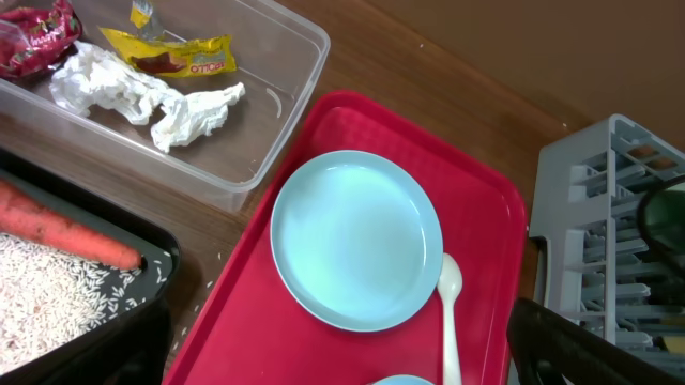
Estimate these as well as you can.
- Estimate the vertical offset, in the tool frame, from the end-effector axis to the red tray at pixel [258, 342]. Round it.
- In the gripper frame, the vertical correction needed to align with the red tray at pixel [258, 342] is 18 centimeters down.
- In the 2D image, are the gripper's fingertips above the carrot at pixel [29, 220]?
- No.
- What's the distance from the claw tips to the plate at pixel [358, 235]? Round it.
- Distance is 27 centimeters.
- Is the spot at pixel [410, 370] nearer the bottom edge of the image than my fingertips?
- Yes.
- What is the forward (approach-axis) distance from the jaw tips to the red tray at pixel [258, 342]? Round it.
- I'd say 14 centimeters.
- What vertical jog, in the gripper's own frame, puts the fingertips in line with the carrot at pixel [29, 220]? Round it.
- The gripper's vertical error to the carrot at pixel [29, 220], expressed in its own frame, is 6 centimeters down.
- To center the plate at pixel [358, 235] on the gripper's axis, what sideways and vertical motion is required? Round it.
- To center the plate at pixel [358, 235] on the tool axis, the gripper moves 2 centimeters right and 13 centimeters down.
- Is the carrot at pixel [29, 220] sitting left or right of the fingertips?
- I'd say left.
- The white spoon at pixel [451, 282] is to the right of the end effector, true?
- yes
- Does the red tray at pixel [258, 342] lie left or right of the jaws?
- I'd say left.
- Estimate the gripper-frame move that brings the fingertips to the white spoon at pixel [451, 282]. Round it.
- The gripper should go 12 centimeters right, 18 centimeters down and 22 centimeters forward.
